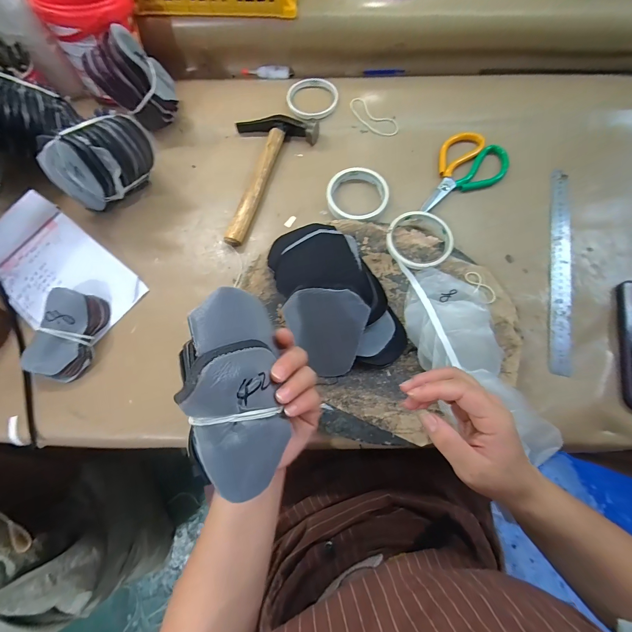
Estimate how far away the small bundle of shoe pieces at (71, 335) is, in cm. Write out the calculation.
Endpoints: (86, 294), (49, 378)
Real span ≈ 11.8 cm
Span in pixels = sqrt((86 - 49)^2 + (378 - 294)^2) = 92 px
Focal length ≈ 300 px
Depth = focal length * real span / span in pixels = 300 * 11.8 / 92 = 38.5 cm
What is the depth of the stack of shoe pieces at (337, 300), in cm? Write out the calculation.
Endpoints: (304, 225), (379, 368)
Real span ≈ 19.4 cm
Span in pixels = sqrt((379 - 304)^2 + (368 - 225)^2) = 161 px
Depth = focal length * real span / span in pixels = 300 * 19.4 / 161 = 36.1 cm
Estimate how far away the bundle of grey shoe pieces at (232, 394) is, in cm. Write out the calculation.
Endpoints: (214, 291), (248, 500)
Real span ≈ 15.9 cm
Span in pixels = sqrt((248 - 214)^2 + (500 - 291)^2) = 212 px
Depth = focal length * real span / span in pixels = 300 * 15.9 / 212 = 22.5 cm
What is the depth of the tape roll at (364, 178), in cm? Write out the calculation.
Endpoints: (325, 193), (389, 193)
Real span ≈ 9.5 cm
Span in pixels = 389 - 325 = 64 px
Depth = focal length * real span / span in pixels = 300 * 9.5 / 64 = 44.5 cm
